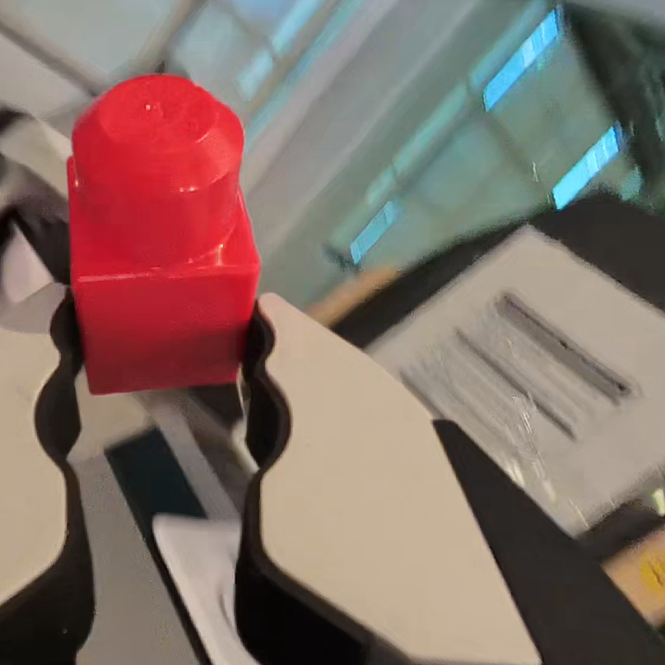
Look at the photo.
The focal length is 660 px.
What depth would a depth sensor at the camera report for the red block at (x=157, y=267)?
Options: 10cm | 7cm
10cm
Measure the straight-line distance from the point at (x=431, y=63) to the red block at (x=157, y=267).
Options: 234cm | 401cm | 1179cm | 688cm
401cm
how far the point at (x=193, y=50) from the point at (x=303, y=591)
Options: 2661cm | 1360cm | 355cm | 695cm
355cm
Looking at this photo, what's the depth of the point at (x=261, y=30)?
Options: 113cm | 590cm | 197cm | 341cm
341cm
